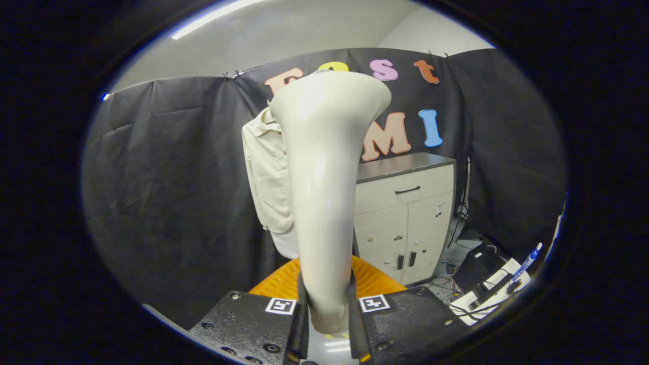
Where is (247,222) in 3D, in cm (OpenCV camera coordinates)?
(-43.5, 20.7, 80.0)

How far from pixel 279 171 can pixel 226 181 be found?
1.054 ft

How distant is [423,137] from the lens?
85.5 cm

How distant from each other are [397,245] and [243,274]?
82.7 cm

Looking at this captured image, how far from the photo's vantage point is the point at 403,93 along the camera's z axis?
0.76 metres

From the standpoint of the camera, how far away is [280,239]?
2.393 ft

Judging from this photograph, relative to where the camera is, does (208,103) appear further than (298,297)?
Yes

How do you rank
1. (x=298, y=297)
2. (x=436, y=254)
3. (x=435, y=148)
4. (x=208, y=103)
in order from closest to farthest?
(x=298, y=297), (x=208, y=103), (x=436, y=254), (x=435, y=148)

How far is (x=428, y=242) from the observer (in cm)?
70.4

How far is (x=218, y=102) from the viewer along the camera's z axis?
0.67 metres

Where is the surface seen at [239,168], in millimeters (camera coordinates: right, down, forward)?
(-479, -130, 800)

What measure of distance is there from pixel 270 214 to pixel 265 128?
0.43 meters

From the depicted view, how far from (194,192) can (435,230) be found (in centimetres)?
115.5

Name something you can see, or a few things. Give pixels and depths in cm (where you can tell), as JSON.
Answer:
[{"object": "pale beige shirt", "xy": [266, 172], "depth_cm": 66.5}, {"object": "cream garment steamer", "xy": [324, 168]}, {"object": "blue-capped pen", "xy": [527, 261]}, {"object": "cream cabinet", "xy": [405, 217], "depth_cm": 65.1}]

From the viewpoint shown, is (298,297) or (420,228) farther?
(420,228)

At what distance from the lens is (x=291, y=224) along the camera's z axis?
703 millimetres

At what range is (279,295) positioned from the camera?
7.4cm

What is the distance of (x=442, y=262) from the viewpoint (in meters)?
1.00
